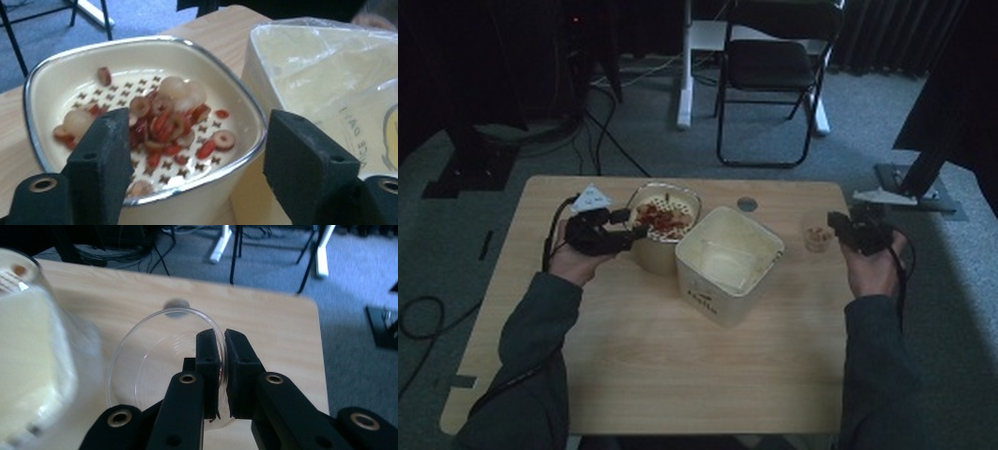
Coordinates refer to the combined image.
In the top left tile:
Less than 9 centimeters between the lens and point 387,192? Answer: yes
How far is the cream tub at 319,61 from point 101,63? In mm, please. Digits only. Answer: 192
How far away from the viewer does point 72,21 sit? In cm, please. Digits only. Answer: 160.9
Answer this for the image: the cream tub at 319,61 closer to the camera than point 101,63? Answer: no
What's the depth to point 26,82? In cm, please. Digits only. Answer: 18.4
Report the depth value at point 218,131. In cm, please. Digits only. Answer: 20.8
